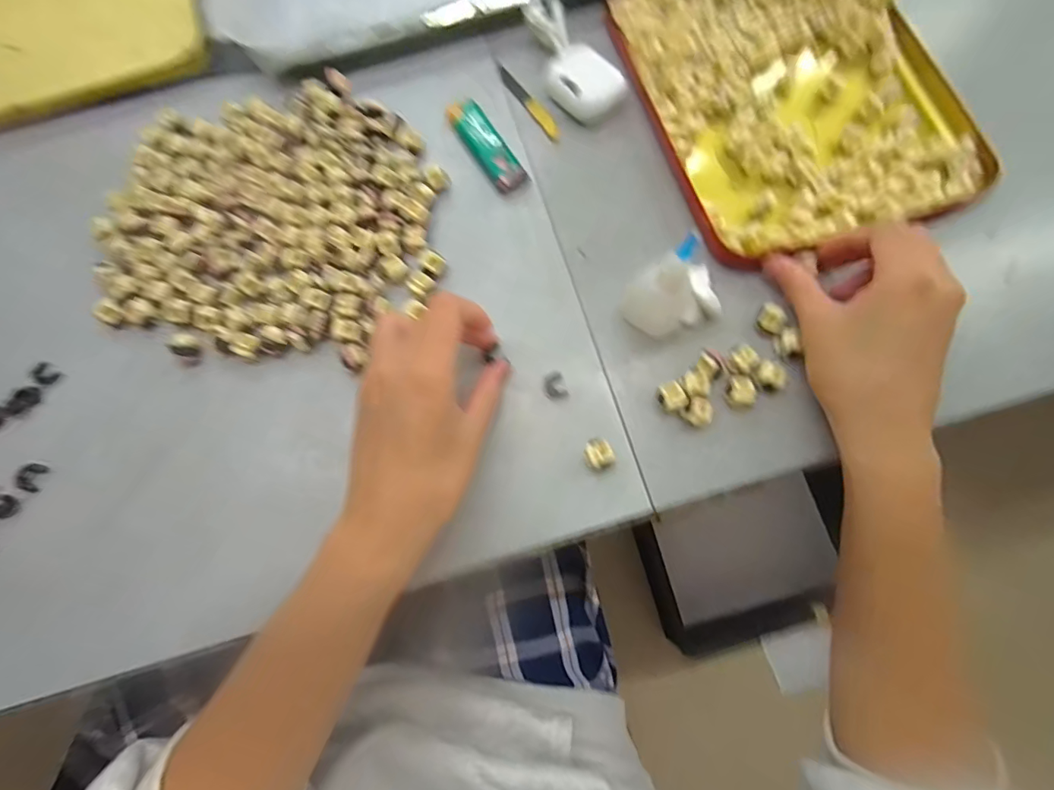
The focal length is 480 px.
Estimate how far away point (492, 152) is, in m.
0.335
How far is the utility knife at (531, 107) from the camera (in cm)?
35.7
